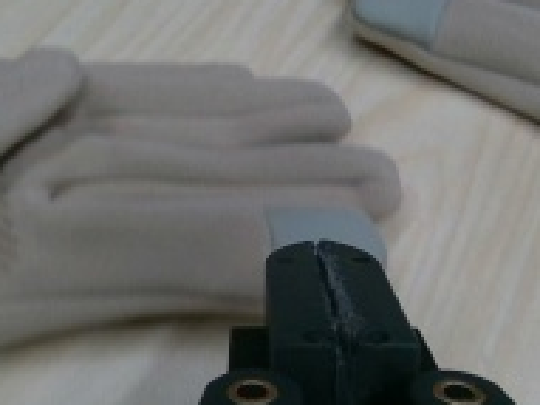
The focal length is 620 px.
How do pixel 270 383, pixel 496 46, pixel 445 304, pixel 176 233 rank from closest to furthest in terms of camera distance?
pixel 270 383, pixel 176 233, pixel 445 304, pixel 496 46

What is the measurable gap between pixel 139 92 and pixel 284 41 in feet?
0.173

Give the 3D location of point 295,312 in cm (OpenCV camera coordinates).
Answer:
(0.4, 1.5, 8.5)

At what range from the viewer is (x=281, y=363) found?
77mm

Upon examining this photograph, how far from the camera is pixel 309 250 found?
0.355ft

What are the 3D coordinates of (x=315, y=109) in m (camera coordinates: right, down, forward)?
(0.012, -0.025, 0.171)

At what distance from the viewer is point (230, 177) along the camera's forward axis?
0.155 meters

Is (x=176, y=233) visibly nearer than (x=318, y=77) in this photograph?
Yes

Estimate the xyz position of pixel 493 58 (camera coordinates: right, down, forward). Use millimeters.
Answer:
(66, -42, 186)

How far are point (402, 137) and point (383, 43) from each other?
35 millimetres

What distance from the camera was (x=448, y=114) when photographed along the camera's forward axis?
18.3 centimetres

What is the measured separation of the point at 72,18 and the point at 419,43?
0.357 ft

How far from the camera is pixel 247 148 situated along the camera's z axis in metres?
0.164

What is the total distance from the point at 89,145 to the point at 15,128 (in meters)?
0.017

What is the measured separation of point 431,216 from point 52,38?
126 mm

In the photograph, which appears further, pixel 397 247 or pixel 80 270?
pixel 397 247

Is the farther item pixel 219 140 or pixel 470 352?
pixel 219 140

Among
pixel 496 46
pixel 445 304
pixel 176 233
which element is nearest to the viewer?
pixel 176 233

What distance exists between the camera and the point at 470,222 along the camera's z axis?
161mm

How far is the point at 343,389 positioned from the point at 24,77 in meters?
0.117

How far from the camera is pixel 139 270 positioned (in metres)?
0.131

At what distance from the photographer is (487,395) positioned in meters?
0.071

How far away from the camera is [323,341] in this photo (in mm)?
79
